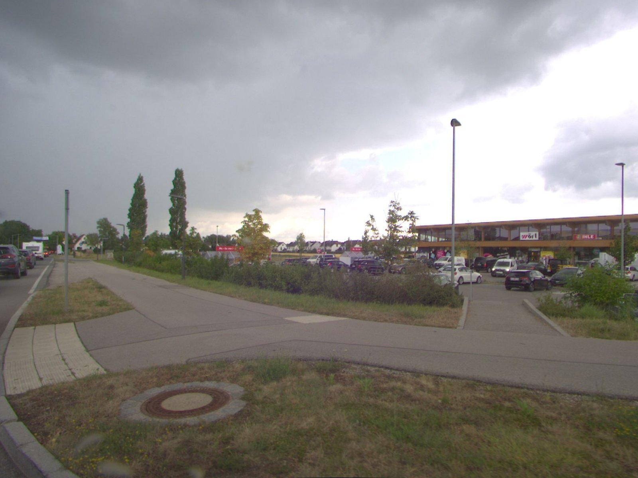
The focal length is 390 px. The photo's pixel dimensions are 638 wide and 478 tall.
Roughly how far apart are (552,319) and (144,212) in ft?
257

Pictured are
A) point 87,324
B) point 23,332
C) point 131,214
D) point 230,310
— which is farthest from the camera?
point 131,214

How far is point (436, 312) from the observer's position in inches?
367

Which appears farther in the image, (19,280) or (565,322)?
(19,280)

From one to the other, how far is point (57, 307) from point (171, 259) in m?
28.1

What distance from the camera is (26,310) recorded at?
29.2ft

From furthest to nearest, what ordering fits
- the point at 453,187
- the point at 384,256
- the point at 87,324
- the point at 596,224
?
the point at 596,224
the point at 453,187
the point at 384,256
the point at 87,324

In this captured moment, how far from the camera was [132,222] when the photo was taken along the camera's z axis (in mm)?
75440

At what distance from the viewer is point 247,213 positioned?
26714 mm

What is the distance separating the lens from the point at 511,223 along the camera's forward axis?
71533mm

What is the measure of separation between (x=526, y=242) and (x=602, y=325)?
206ft

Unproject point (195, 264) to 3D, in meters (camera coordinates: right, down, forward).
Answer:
(-9.13, 1.81, 29.49)

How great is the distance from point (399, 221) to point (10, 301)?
12.9 meters

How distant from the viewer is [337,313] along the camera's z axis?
9.13 m

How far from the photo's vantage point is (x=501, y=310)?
10632 mm

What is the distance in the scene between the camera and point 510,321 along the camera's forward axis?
28.1 ft

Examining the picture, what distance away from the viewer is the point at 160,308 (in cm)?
960

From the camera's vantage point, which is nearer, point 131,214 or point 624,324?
point 624,324

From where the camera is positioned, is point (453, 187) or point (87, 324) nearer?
point (87, 324)

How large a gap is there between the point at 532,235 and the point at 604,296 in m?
57.7

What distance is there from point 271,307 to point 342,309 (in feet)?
6.29

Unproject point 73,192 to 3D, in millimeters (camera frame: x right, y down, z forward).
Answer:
(-5465, -996, 9045)

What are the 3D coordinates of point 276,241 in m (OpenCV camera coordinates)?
(-2.79, 0.16, 26.26)
